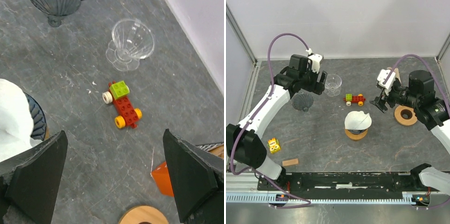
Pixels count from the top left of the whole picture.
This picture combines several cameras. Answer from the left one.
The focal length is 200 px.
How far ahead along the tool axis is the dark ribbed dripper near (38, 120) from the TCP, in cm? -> 6.0 cm
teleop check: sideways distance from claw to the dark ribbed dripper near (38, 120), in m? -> 0.091 m to the left
